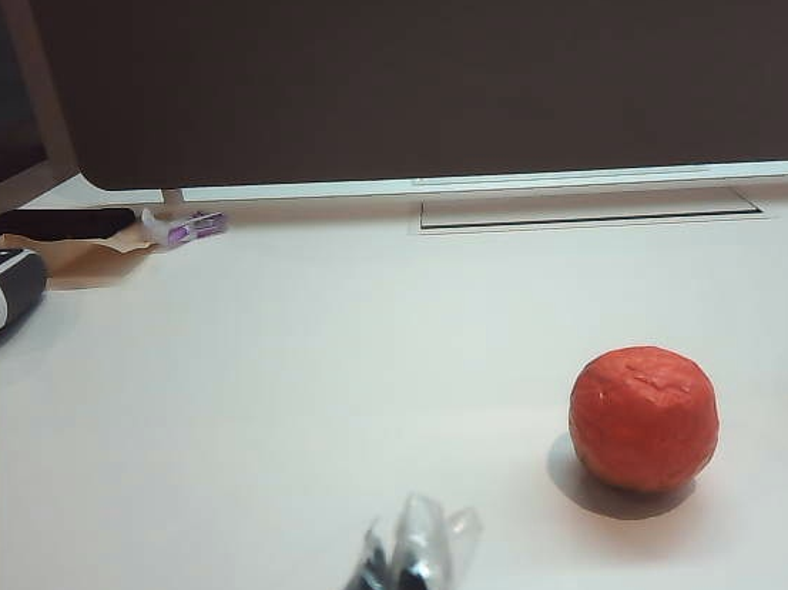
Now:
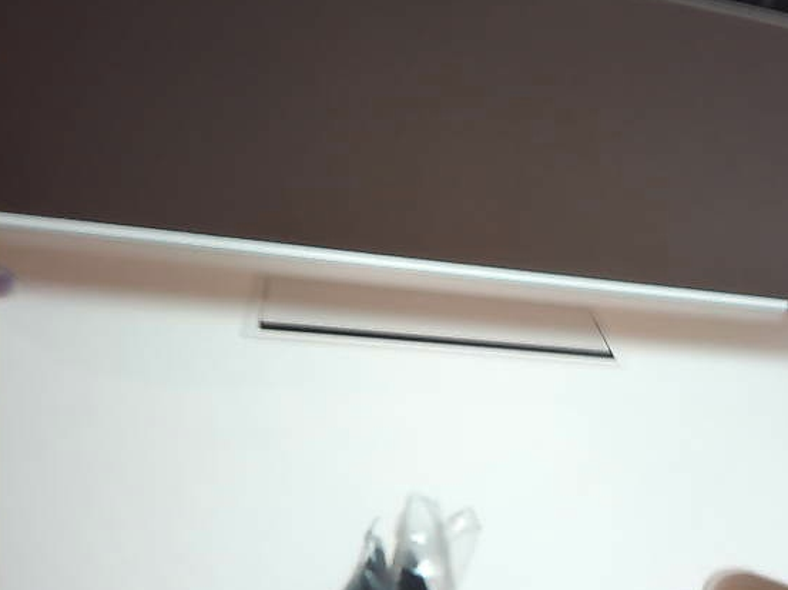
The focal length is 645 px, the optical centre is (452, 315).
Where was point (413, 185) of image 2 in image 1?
[538, 93]
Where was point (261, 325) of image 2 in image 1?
[422, 227]
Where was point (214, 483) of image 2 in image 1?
[405, 308]
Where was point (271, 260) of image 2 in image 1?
[423, 194]
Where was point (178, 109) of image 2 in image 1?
[336, 62]
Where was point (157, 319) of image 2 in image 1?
[339, 233]
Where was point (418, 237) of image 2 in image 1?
[549, 146]
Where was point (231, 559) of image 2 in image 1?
[428, 343]
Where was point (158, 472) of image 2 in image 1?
[359, 305]
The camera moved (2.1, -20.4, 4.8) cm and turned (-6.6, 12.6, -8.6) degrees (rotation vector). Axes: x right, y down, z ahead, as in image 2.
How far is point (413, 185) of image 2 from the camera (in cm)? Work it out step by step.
Match in image 1: (538, 93)
Lens distortion: small
Corrected for the turn = (538, 93) rotated by (6.6, -12.6, 8.6) degrees = (436, 15)
Disparity in y = 15 − 185 = -170 px
Pixels from centre = 15 − 315 = -300 px
Depth = (focal length × move down − pixels from centre × move ahead) ÷ disparity = (645 × (-20.4) − (-300) × 4.8) ÷ (-170) = (-13158 − (-1440)) ÷ (-170) = -11718 ÷ (-170) = 68.9 cm
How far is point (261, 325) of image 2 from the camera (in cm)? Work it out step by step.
Match in image 1: (422, 227)
Lens distortion: small
Corrected for the turn = (422, 227) rotated by (6.6, -12.6, 8.6) degrees = (294, 131)
Disparity in y = 131 − 325 = -194 px
Pixels from centre = 131 − 315 = -184 px
Depth = (focal length × move down − pixels from centre × move ahead) ÷ disparity = (645 × (-20.4) − (-184) × 4.8) ÷ (-194) = (-13158 − (-883.2)) ÷ (-194) = -12274.8 ÷ (-194) = 63.3 cm
